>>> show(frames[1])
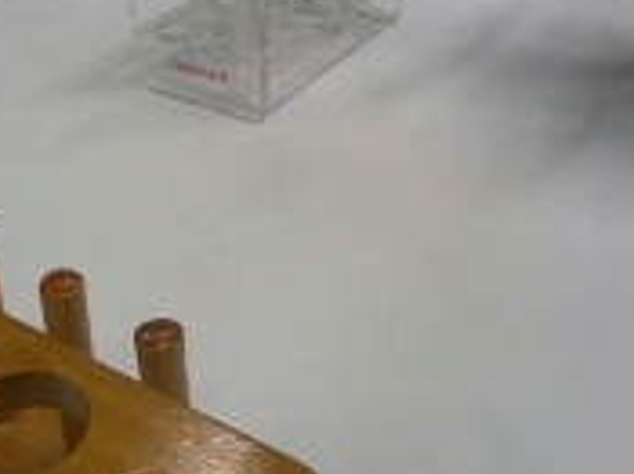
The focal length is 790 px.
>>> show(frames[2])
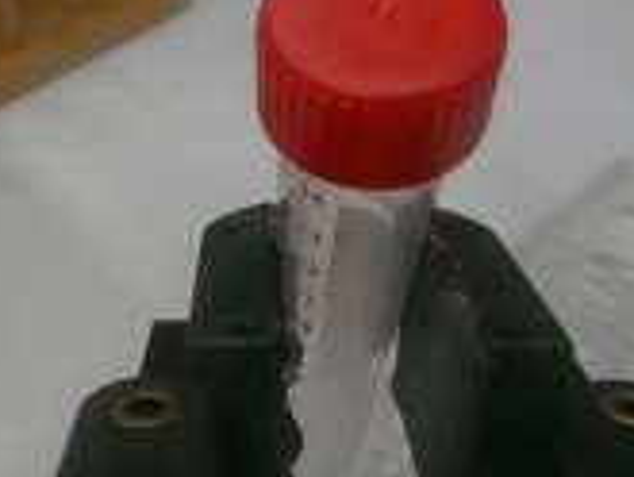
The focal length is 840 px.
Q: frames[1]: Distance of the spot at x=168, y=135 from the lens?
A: 14.7 inches.
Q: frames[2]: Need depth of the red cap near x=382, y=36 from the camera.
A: 2.2 inches.
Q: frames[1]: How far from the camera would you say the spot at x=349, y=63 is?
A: 17.4 inches.
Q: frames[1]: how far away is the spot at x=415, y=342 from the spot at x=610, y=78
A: 9.4 inches.
